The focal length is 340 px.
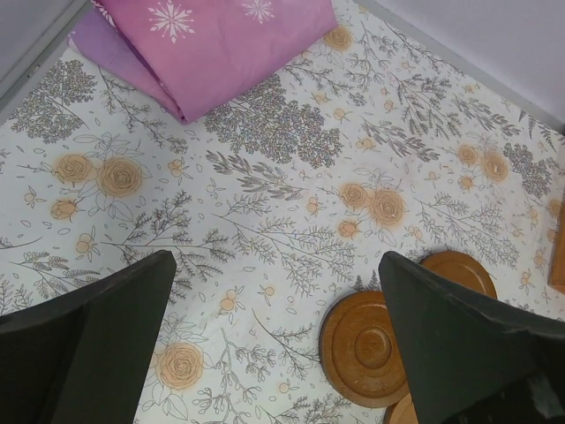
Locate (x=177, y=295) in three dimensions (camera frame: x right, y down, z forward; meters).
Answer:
(-0.097, 0.071, 0.311)

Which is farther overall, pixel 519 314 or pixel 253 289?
pixel 253 289

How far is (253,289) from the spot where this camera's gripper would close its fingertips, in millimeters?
189

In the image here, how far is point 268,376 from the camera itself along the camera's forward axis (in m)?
0.32

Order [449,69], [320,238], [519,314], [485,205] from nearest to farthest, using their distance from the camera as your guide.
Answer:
1. [519,314]
2. [320,238]
3. [485,205]
4. [449,69]

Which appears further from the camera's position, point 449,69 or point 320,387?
point 449,69

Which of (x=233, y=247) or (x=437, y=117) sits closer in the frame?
(x=233, y=247)

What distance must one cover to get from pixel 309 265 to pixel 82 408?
0.28 metres

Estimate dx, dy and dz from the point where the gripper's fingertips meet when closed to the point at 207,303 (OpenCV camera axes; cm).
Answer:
(-6.7, 6.1, 16.7)

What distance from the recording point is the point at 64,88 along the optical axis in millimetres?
327

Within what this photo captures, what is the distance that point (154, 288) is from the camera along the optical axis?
13.0 centimetres

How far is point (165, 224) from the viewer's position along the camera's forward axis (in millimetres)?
322

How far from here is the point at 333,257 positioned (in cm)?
35.6

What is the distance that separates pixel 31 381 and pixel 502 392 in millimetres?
94

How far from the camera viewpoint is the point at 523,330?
0.07 m

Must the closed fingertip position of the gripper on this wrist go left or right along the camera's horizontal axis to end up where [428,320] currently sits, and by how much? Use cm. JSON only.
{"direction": "right", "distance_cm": 4.7}

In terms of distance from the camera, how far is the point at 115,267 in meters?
0.30

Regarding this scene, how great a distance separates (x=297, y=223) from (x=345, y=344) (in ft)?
0.42

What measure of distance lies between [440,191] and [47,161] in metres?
0.41

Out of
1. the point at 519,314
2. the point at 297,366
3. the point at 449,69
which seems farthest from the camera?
the point at 449,69

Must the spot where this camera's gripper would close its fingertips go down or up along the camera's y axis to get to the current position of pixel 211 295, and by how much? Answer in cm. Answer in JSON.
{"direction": "down", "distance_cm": 5.4}

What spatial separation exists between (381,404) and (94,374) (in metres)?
0.31

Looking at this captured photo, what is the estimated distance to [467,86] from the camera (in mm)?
455

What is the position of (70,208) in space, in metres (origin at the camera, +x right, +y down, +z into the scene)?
(-0.192, -0.008, 0.305)

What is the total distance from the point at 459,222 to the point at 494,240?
0.05 m

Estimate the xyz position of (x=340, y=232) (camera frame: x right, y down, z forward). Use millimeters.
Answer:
(59, 17, 364)

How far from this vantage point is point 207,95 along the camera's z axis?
1.091 ft
